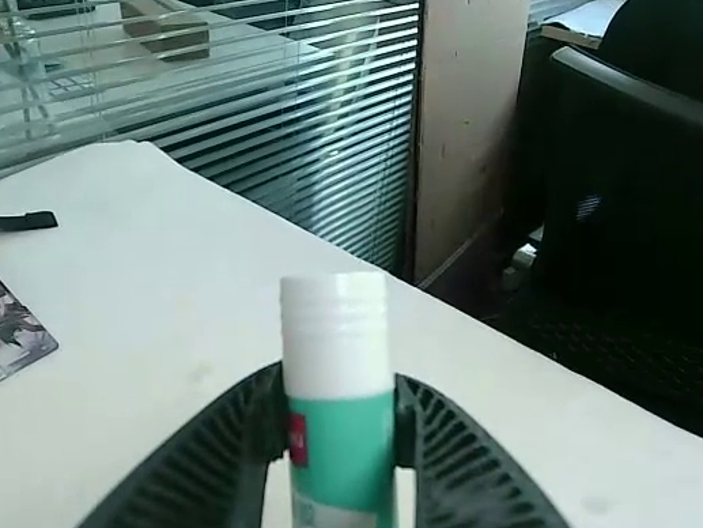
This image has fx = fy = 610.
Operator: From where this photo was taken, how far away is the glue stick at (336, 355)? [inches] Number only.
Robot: 4.9
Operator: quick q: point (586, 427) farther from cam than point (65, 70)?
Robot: No.
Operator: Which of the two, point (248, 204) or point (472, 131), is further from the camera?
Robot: point (472, 131)
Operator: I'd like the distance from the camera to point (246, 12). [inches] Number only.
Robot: 35.6
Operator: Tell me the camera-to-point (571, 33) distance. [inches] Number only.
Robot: 57.1
